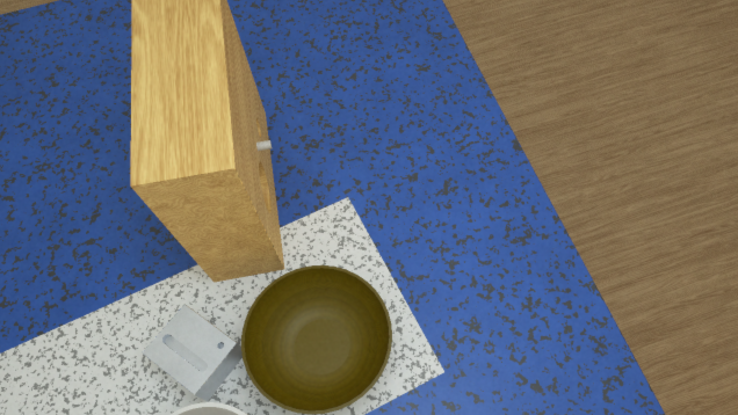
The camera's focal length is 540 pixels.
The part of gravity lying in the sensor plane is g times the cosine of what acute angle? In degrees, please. 62
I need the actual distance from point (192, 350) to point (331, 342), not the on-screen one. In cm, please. 13.1
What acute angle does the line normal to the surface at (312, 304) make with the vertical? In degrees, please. 36
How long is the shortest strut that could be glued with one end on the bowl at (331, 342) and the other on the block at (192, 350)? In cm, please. 0.8
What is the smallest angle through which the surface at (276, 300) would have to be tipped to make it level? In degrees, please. 59
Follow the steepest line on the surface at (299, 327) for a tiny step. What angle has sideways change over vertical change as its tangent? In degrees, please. 86
